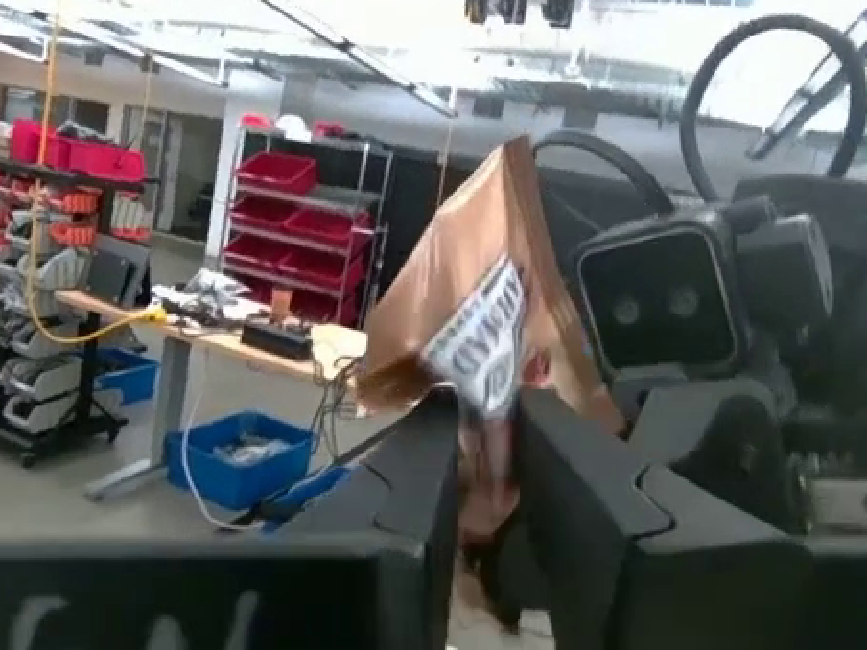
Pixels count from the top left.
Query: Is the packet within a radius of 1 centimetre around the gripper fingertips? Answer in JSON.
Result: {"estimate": false}
